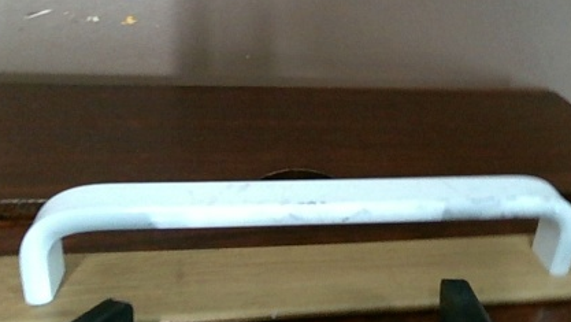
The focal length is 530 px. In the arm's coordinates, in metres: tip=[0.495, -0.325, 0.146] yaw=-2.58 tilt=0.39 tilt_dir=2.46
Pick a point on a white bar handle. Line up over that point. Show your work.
White bar handle: pixel (132, 206)
Where the gripper would land: (284, 292)
Offset right in the image ≈ -0.039 m
Offset up in the image ≈ 0.040 m
Image right, in the arm's axes = (cos(yaw), sin(yaw)) = (cos(-2.58), sin(-2.58)) = (-0.846, -0.533)
Image up, in the arm's axes = (-sin(yaw), cos(yaw)) = (0.533, -0.846)
Move = offset right · image right + offset up · image up = -0.039 · (-0.846, -0.533) + 0.040 · (0.533, -0.846) = (0.054, -0.013) m
Target = tip + move = (0.495, -0.325) + (0.054, -0.013) = (0.549, -0.338) m
Distance to move = √(0.054² + (-0.013)²) = 0.056 m
Lined up already (within 0.02 m)? 0.056 ≥ 0.02, so no
